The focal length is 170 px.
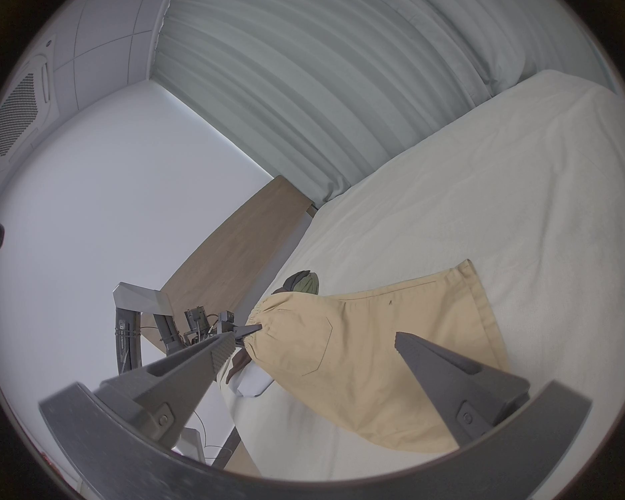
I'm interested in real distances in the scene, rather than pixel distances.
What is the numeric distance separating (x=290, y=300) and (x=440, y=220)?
0.388m

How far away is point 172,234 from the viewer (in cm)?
90.1

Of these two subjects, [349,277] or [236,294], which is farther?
[236,294]

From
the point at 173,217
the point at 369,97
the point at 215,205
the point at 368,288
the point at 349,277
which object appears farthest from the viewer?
the point at 215,205

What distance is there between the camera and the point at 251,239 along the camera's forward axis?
1125mm

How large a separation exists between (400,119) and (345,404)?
123.6cm

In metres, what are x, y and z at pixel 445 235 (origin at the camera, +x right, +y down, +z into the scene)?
(0.277, -0.029, 0.306)

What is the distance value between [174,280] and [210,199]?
2.014 ft

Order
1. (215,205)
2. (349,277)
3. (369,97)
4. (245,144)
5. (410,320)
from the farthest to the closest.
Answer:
(245,144) → (215,205) → (369,97) → (349,277) → (410,320)

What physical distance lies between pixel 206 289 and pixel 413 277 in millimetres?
993

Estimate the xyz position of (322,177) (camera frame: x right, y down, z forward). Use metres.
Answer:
(0.081, -0.571, 1.299)

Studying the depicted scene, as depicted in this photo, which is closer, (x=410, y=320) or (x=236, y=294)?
(x=410, y=320)

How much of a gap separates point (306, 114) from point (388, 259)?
1.142 metres

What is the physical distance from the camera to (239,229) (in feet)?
3.618

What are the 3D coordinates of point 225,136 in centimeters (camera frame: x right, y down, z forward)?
(-76.8, -99.9, 126.4)

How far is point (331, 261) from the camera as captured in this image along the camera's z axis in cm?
65.1

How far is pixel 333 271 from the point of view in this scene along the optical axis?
586mm

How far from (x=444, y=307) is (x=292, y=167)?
54.46 inches

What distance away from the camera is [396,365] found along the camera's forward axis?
0.202m

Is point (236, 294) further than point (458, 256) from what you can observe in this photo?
Yes

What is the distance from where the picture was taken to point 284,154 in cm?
126.2

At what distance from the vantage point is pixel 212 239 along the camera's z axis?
0.987 m

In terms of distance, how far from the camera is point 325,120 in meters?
0.967
